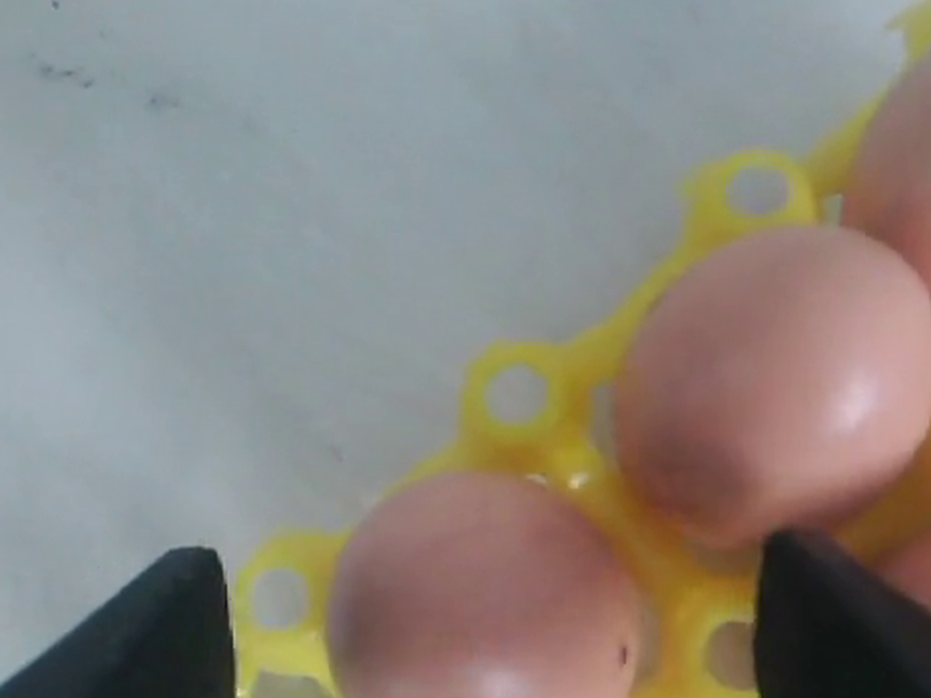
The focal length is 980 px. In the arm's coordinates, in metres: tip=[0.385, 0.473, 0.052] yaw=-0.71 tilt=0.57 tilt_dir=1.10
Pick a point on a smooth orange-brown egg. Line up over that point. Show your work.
Smooth orange-brown egg: pixel (485, 625)
Spot straight below the gripper: (494, 612)
Error right in the picture: about -0.001 m
Error up in the picture: about -0.002 m
Picture right, in the arm's axes = (cos(yaw), sin(yaw)) = (cos(-0.71), sin(-0.71)) = (0.758, -0.652)
Picture up, in the arm's axes = (-sin(yaw), cos(yaw)) = (0.652, 0.758)
Move = error right * picture right + error up * picture up = -0.001 * (0.758, -0.652) + (-0.002) * (0.652, 0.758) = (-0.002, -0.001) m
New position = tip + move = (0.385, 0.473) + (-0.002, -0.001) = (0.383, 0.472) m
Distance to move = sqrt((-0.002)^2 + (-0.001)^2) = 0.002 m
Lined up before moving (within 0.02 m)? 0.002 < 0.02, so yes
